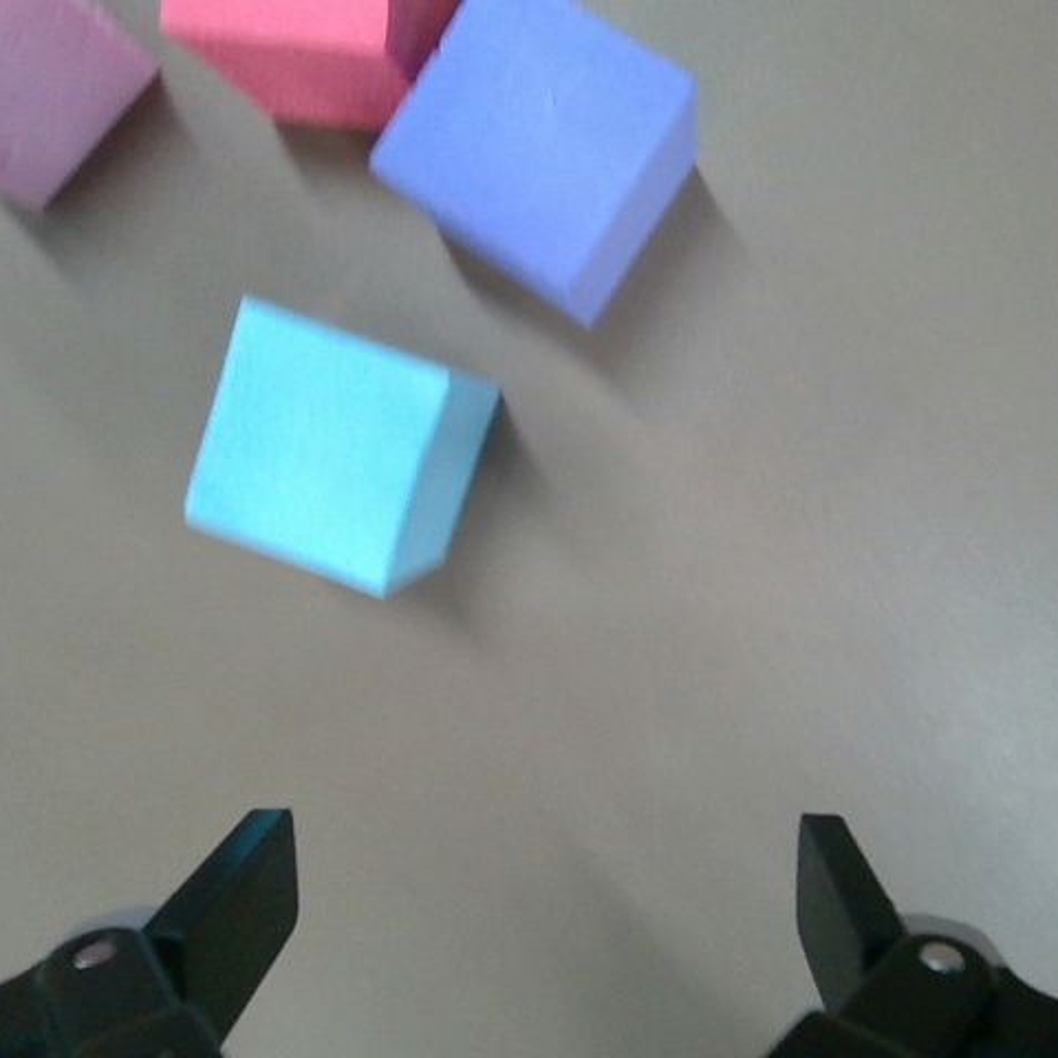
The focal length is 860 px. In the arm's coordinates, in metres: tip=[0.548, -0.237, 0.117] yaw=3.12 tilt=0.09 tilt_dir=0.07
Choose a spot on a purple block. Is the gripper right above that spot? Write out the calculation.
Purple block: at (7, 89)
Going straight down, the gripper lands at: (600, 690)
Error right in the image ≈ -0.162 m
Error up in the image ≈ 0.184 m
Image right, in the arm's axes = (cos(yaw), sin(yaw)) = (cos(3.12), sin(3.12)) = (-1.000, 0.022)
Image up, in the arm's axes = (-sin(yaw), cos(yaw)) = (-0.022, -1.000)
Move = error right × image right + error up × image up = -0.162 × (-1.000, 0.022) + 0.184 × (-0.022, -1.000) = (0.158, -0.188) m
Goal = tip + move = (0.548, -0.237) + (0.158, -0.188) = (0.706, -0.425) m
Length of the move = √(0.158² + (-0.188)²) = 0.246 m
Lined up (within 0.02 m)? 0.246 ≥ 0.02, so no
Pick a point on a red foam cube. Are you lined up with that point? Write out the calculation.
Red foam cube: at (336, 65)
Going straight down, the gripper lands at: (600, 690)
Error right in the image ≈ -0.063 m
Error up in the image ≈ 0.183 m
Image right, in the arm's axes = (cos(yaw), sin(yaw)) = (cos(3.12), sin(3.12)) = (-1.000, 0.022)
Image up, in the arm's axes = (-sin(yaw), cos(yaw)) = (-0.022, -1.000)
Move = error right × image right + error up × image up = -0.063 × (-1.000, 0.022) + 0.183 × (-0.022, -1.000) = (0.059, -0.184) m
Goal = tip + move = (0.548, -0.237) + (0.059, -0.184) = (0.607, -0.421) m
Length of the move = √(0.059² + (-0.184)²) = 0.193 m
Lined up (within 0.02 m)? 0.193 ≥ 0.02, so no
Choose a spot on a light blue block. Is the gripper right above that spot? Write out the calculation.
Light blue block: at (340, 446)
Going straight down, the gripper lands at: (600, 690)
Error right in the image ≈ -0.061 m
Error up in the image ≈ 0.081 m
Image right, in the arm's axes = (cos(yaw), sin(yaw)) = (cos(3.12), sin(3.12)) = (-1.000, 0.022)
Image up, in the arm's axes = (-sin(yaw), cos(yaw)) = (-0.022, -1.000)
Move = error right × image right + error up × image up = -0.061 × (-1.000, 0.022) + 0.081 × (-0.022, -1.000) = (0.059, -0.082) m
Goal = tip + move = (0.548, -0.237) + (0.059, -0.082) = (0.607, -0.319) m
Length of the move = √(0.059² + (-0.082)²) = 0.101 m
Lined up (within 0.02 m)? 0.101 ≥ 0.02, so no
